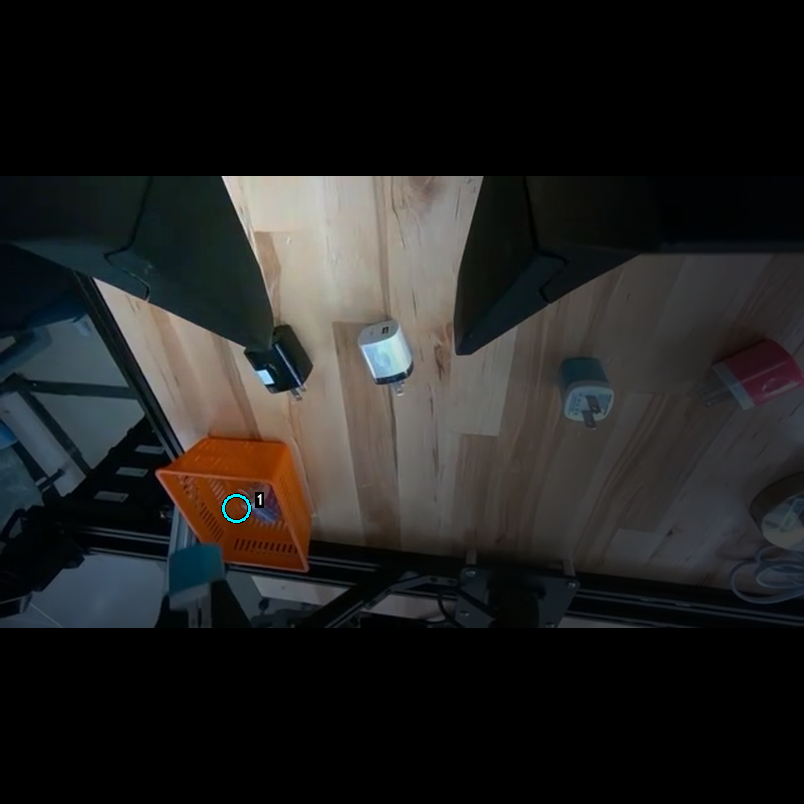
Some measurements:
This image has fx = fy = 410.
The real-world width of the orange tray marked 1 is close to 5.1 inches.
